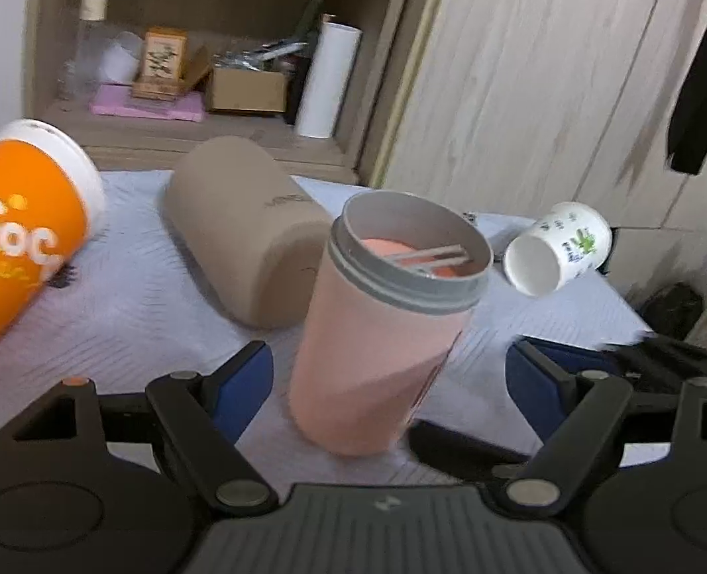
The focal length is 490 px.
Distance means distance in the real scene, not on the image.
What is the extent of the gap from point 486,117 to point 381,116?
153mm

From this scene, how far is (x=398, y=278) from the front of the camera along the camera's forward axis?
15.8 cm

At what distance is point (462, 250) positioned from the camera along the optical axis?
0.188m

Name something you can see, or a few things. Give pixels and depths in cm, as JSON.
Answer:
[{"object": "cloth-covered table", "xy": [126, 328], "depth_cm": 24.7}, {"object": "small white printed cup", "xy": [561, 246], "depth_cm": 35.7}, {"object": "wardrobe", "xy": [609, 57], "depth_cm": 64.5}, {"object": "tan cup", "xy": [252, 237], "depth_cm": 23.9}]

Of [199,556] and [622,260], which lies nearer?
[199,556]

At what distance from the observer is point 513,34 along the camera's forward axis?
585 millimetres

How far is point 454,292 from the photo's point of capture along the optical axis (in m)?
0.161

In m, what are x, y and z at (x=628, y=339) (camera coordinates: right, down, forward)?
(0.227, 0.049, 0.366)

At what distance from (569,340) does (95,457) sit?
0.344m

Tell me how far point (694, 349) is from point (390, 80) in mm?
553

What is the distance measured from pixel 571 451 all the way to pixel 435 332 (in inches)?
3.98

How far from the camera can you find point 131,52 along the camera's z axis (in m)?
0.685

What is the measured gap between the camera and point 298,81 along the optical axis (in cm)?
71.9

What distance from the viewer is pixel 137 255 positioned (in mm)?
289

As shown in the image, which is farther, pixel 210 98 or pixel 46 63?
pixel 210 98

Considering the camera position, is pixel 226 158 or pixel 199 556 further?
pixel 226 158

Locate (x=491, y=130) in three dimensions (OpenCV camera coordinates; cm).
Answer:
(20.2, -22.8, 67.9)

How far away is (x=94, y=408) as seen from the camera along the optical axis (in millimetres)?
82
